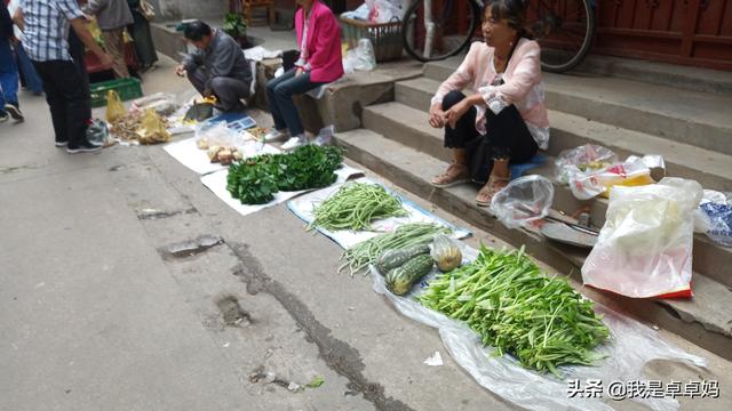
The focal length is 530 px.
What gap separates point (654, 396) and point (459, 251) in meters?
1.22

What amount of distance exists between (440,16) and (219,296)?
4.57 metres

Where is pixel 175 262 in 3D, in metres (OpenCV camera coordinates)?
(-1.25, 0.37, 3.52)

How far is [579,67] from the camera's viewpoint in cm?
488

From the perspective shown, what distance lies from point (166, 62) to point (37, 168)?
583cm

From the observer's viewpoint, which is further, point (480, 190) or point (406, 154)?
point (406, 154)

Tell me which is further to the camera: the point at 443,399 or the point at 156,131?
the point at 156,131

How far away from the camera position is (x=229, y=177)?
175 inches

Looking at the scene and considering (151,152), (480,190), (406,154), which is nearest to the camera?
(480,190)

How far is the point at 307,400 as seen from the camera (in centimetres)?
236

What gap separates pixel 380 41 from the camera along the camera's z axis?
6.17 m

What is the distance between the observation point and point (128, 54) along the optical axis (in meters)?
8.64

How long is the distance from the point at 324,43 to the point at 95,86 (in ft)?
12.9

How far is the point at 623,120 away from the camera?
12.6ft

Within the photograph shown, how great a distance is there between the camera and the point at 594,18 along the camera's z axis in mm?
4641

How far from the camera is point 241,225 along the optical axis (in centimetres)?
399

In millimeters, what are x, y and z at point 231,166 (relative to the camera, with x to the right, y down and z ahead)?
(-1131, -332, 4500)

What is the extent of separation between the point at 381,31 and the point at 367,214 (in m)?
3.12

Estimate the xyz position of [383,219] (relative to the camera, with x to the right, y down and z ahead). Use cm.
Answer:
(13, 10, 386)

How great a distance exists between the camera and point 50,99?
536 centimetres

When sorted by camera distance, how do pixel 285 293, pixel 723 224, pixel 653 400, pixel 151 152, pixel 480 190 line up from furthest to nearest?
1. pixel 151 152
2. pixel 480 190
3. pixel 285 293
4. pixel 723 224
5. pixel 653 400

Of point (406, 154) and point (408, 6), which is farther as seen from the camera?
point (408, 6)

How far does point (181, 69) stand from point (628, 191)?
5325 millimetres
